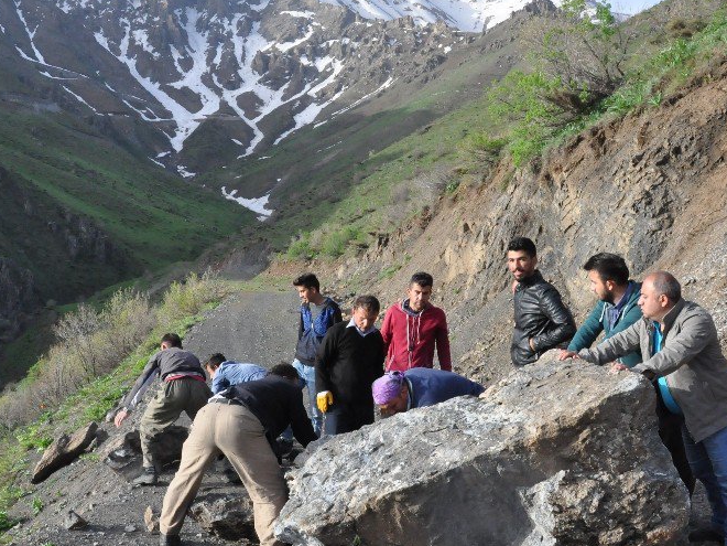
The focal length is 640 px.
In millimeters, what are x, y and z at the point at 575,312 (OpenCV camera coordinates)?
(3504, 668, 10700)

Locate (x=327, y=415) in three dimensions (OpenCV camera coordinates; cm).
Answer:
(-31, 123, 543)

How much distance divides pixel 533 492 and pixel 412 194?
20.9m

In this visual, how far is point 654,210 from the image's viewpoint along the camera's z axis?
990 centimetres

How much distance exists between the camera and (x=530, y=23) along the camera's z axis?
44.7ft

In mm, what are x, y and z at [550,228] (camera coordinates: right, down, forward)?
(3565, -833, 12415)

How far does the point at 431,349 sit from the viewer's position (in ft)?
18.9

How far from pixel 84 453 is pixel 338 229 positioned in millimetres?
20984

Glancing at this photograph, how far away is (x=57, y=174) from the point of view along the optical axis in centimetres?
7234

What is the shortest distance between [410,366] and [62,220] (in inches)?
2428

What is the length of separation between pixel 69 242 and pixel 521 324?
60.4 metres

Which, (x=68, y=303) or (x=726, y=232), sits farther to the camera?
(x=68, y=303)

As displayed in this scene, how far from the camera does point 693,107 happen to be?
394 inches

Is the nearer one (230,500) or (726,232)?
(230,500)

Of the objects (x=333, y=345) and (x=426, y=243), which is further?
(x=426, y=243)

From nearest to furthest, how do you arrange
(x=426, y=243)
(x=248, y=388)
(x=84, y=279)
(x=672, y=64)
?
(x=248, y=388)
(x=672, y=64)
(x=426, y=243)
(x=84, y=279)

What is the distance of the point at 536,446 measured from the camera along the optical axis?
3.72 metres

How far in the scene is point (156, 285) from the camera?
43.2 m

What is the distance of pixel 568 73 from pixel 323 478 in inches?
422

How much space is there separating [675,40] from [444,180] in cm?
992

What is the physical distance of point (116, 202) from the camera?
73952mm

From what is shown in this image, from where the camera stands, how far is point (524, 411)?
388cm

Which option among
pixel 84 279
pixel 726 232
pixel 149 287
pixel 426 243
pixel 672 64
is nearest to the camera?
pixel 726 232
